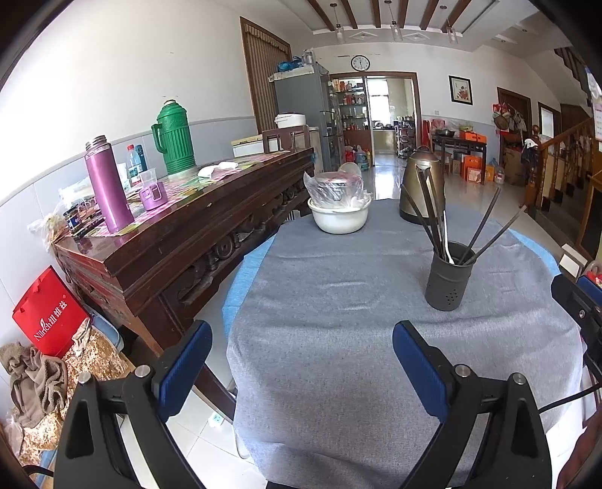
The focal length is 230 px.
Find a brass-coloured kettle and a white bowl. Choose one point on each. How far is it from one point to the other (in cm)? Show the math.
Brass-coloured kettle: at (423, 158), depth ≈ 56.1 cm
White bowl: at (335, 221), depth ≈ 61.5 cm
Offset across the image ≈ 32.7 cm
Depth offset = 61.5 − 56.1 = 5.4 cm
Distance = √(offset across the image² + depth offset²) = √(32.7² + 5.4²) = 33.1 cm
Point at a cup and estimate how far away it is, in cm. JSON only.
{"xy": [448, 281], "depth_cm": 32.0}
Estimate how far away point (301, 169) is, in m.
0.929
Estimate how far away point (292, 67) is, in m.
2.259
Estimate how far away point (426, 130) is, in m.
3.427
